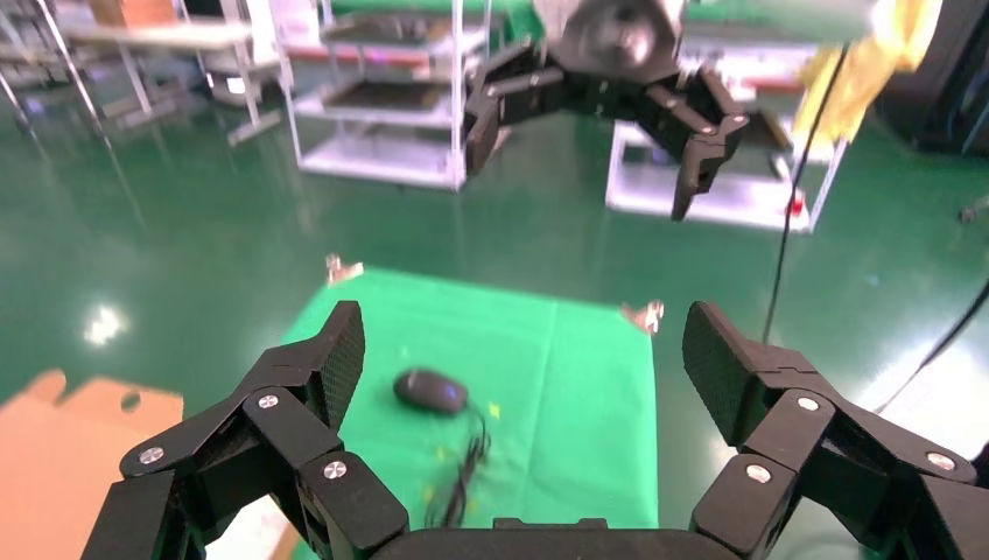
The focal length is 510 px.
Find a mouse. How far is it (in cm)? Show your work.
Position in the image: (427, 390)
Edges: (396, 381), (466, 398)
Size in the image = sqrt((466 - 396)**2 + (398 - 381)**2) = 72 px
True size ~ 9.2 cm
Distance = focal length * true size / size in the image = 510 * 9.2 / 72 = 65.2 cm
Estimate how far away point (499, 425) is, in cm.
64.1
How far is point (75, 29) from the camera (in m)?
2.752
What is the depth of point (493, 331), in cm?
76.7
